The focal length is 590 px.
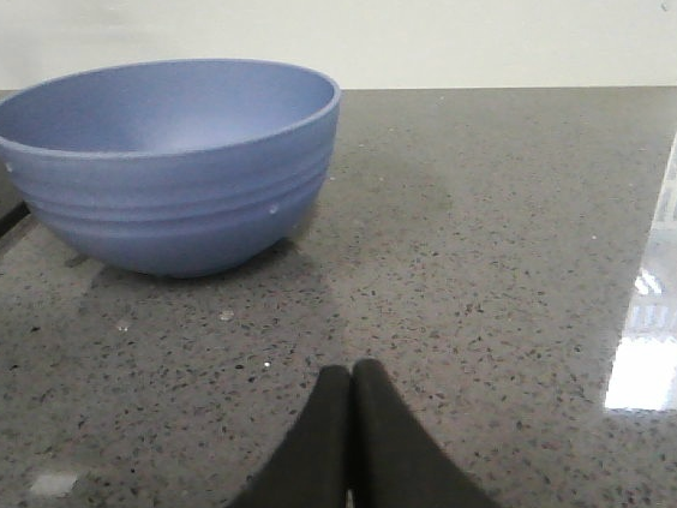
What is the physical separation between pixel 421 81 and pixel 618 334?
373 millimetres

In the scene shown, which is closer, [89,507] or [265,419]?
[89,507]

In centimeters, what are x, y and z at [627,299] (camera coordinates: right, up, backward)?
(12.3, -1.9, -24.9)

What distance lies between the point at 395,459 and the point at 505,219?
0.835ft

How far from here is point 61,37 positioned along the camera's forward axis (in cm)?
54.3

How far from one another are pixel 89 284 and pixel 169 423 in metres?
0.102

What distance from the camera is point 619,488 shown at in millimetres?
169

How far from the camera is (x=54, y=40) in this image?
543 millimetres

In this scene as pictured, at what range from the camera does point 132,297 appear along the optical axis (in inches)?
10.17

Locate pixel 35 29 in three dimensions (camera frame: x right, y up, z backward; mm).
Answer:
(-273, 203, -540)

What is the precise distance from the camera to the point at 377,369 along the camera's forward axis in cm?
11.1

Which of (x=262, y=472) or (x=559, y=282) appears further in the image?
(x=559, y=282)

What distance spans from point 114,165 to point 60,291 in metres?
0.093

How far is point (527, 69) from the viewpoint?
1.761ft

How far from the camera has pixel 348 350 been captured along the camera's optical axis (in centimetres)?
22.3

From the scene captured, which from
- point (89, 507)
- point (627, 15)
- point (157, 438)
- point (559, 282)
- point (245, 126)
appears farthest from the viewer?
point (627, 15)

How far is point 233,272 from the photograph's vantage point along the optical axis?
27.3 centimetres

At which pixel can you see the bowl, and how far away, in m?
(163,165), 0.201 m
